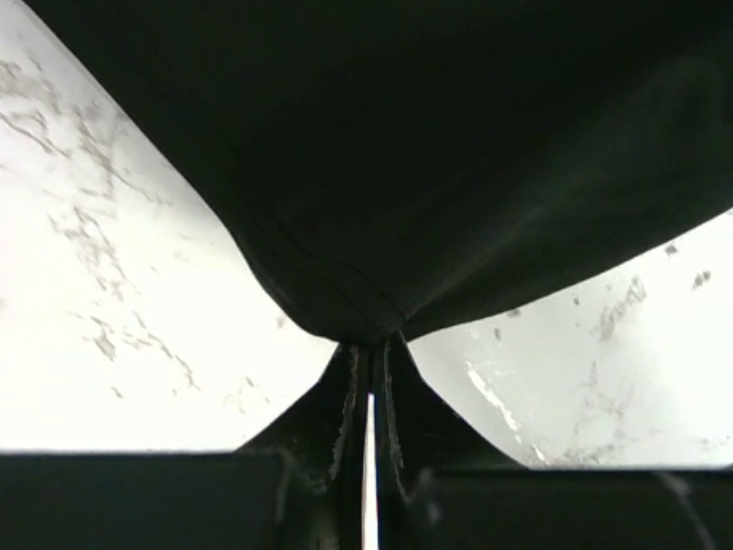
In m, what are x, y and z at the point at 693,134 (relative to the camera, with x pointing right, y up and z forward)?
(0.110, 0.047, 0.206)

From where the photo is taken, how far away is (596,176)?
205 millimetres

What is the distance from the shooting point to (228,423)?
0.836 ft

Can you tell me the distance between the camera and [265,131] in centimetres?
20.0

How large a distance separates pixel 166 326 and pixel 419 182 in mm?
104

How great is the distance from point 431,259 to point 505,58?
0.226ft

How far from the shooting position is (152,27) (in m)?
0.18

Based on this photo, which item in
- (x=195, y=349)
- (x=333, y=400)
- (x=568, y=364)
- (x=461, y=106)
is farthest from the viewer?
(x=568, y=364)

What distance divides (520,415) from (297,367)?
0.358 ft

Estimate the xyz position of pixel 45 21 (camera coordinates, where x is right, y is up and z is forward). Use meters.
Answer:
(-0.087, 0.069, 0.168)

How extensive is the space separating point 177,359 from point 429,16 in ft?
0.49

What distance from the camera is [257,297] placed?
227 mm

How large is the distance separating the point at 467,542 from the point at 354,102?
18.1cm

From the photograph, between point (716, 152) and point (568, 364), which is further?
point (568, 364)

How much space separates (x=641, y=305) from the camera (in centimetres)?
26.7

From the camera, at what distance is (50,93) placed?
0.588 ft

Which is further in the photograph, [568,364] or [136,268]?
[568,364]

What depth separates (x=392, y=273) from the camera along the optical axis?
20.0 centimetres

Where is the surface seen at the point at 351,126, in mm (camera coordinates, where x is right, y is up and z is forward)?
(-5, 48, 201)

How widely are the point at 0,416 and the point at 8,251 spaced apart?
0.232 feet

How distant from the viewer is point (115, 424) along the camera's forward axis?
0.801 ft

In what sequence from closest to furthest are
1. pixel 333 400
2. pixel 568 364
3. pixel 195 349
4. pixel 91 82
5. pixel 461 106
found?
pixel 333 400 < pixel 91 82 < pixel 461 106 < pixel 195 349 < pixel 568 364

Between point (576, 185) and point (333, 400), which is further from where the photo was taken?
point (576, 185)
